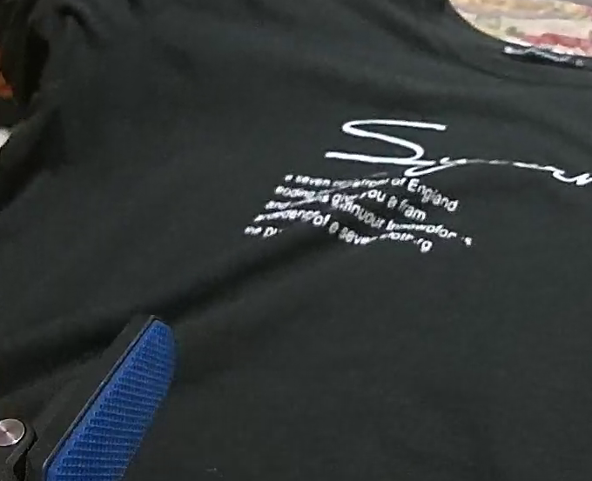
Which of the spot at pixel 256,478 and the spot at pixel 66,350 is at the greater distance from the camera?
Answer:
the spot at pixel 66,350
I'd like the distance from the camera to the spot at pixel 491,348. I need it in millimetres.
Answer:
174mm
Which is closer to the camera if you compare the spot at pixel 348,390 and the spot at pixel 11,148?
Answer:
the spot at pixel 348,390
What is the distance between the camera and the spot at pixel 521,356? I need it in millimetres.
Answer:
170mm
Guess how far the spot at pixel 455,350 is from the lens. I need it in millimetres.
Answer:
177mm
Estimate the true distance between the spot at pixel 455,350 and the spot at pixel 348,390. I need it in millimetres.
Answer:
39mm
